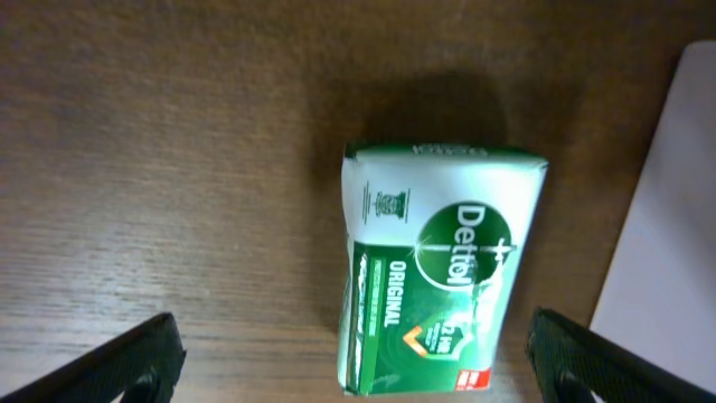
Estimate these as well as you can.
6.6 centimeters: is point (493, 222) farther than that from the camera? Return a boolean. true
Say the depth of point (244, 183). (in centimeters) approx. 12.5 centimeters
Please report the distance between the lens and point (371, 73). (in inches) approx. 4.4 inches
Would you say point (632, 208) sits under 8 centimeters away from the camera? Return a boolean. false
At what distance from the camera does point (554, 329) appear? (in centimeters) approx. 8.4 centimeters
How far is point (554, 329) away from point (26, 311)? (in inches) approx. 7.5 inches
